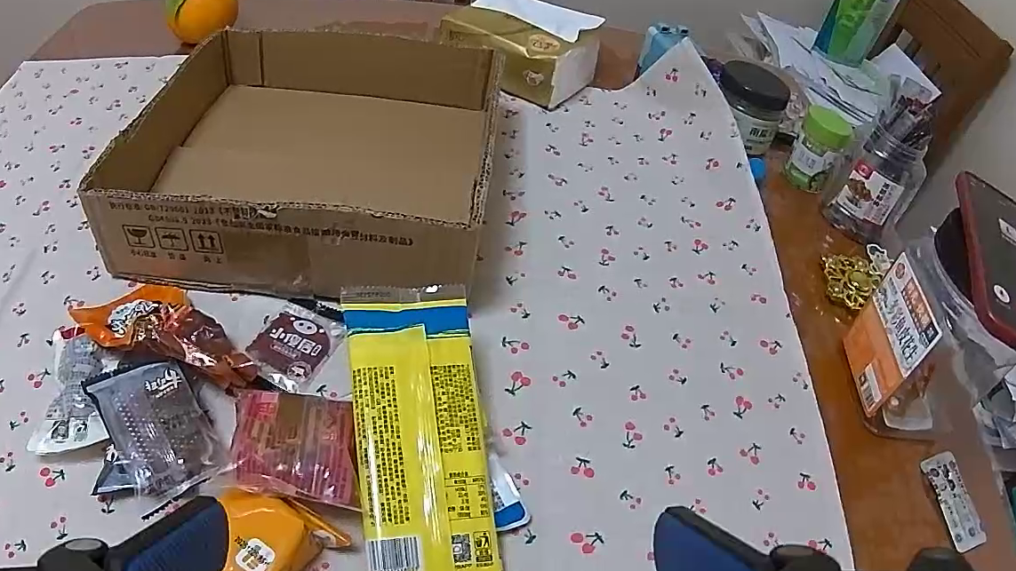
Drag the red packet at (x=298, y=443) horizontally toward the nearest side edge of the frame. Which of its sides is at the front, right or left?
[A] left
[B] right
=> A
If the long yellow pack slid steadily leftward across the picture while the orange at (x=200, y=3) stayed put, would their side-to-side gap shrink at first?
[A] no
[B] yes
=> B
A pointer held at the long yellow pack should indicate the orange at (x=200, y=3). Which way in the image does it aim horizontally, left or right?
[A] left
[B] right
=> A
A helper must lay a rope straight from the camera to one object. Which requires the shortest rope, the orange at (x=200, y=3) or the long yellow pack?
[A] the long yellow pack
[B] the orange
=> A
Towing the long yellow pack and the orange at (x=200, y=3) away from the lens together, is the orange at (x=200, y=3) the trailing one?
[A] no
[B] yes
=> A
